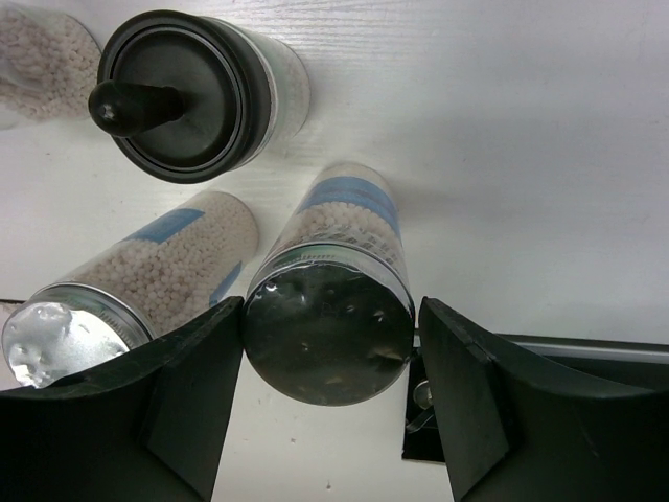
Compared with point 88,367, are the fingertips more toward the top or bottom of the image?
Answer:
top
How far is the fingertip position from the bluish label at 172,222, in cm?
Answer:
11.3
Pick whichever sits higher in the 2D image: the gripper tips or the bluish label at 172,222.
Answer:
the bluish label at 172,222
